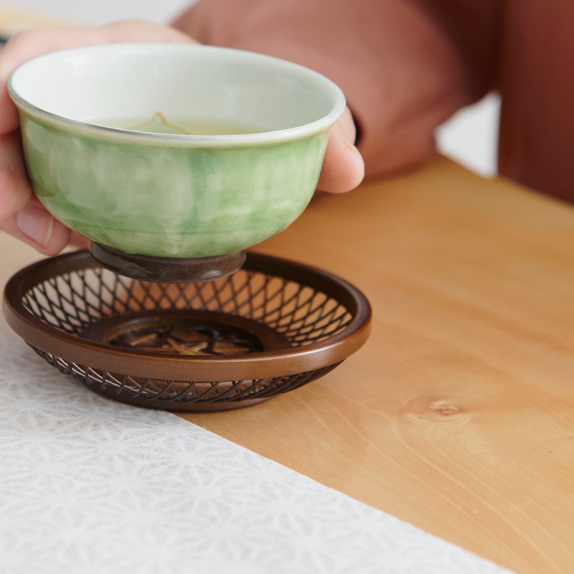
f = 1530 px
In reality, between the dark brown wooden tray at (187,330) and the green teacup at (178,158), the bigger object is the dark brown wooden tray.
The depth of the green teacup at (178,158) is 43.4 centimeters.
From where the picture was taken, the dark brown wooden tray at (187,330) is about 49.6 centimeters away.
